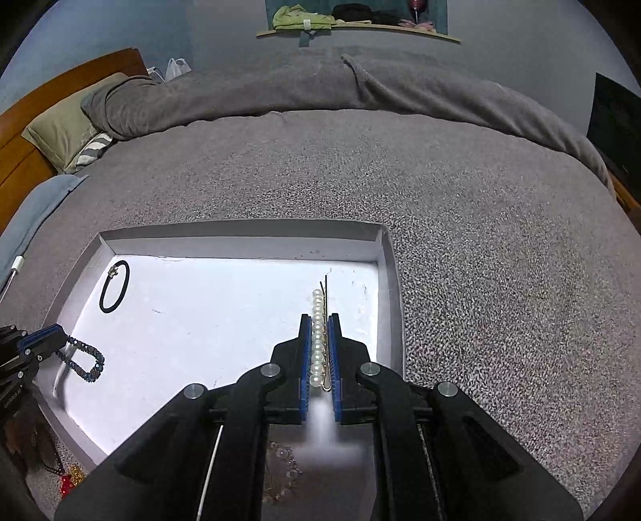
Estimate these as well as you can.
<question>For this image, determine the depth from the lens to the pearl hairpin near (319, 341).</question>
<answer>about 0.118 m</answer>
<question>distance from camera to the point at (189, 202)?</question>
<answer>about 0.258 m</answer>
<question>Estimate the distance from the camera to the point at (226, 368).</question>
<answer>about 0.126 m</answer>
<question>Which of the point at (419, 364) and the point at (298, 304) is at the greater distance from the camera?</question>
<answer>the point at (298, 304)</answer>
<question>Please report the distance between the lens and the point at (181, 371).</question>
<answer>about 0.126 m</answer>
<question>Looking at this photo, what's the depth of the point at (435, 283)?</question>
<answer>about 0.151 m</answer>
